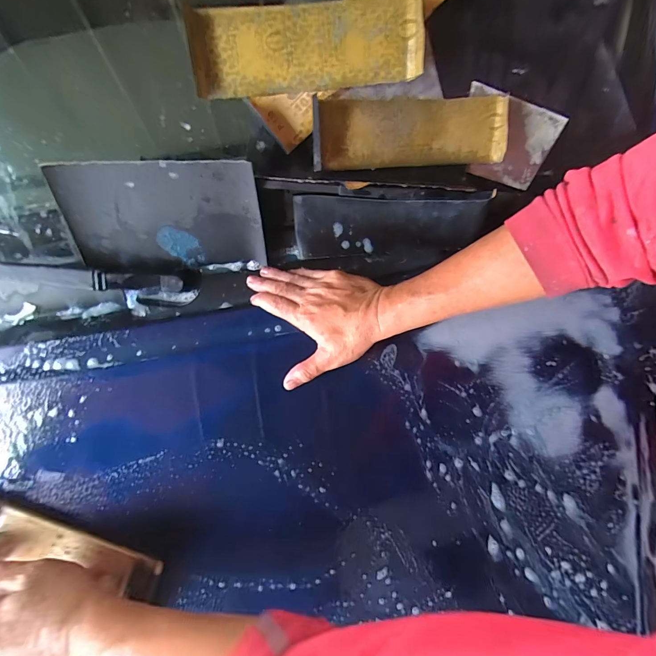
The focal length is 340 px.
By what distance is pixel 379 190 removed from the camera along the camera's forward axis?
410mm

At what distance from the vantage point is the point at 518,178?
1.518 feet

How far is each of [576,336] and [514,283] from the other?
0.207 metres

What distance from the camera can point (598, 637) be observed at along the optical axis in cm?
17.1

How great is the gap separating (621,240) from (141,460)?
1.744 ft

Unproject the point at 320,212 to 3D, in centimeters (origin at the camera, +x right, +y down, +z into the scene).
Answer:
(-0.9, -15.2, 43.7)

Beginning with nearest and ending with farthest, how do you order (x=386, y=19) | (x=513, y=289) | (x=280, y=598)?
(x=513, y=289) < (x=386, y=19) < (x=280, y=598)

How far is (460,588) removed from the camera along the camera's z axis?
415mm

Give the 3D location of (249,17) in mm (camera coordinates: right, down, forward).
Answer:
(-86, -342, 357)

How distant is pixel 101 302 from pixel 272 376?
28.0cm

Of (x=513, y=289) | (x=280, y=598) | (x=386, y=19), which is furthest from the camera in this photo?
(x=280, y=598)

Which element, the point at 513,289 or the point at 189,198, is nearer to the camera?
the point at 513,289

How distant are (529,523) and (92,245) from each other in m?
0.641

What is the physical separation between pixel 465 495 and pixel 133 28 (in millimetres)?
654

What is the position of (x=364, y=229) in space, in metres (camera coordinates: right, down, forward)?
(0.049, -0.132, 0.446)

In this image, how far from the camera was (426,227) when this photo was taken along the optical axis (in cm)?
44.1

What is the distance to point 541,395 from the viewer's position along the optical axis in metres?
0.429

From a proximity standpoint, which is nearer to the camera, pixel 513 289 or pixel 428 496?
pixel 513 289

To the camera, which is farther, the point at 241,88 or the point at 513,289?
the point at 241,88

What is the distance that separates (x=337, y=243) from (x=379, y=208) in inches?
2.77

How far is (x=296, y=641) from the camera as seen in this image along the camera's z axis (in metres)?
0.250

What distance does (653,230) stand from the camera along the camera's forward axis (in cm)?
24.1

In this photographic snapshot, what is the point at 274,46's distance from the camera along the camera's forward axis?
36.6 cm
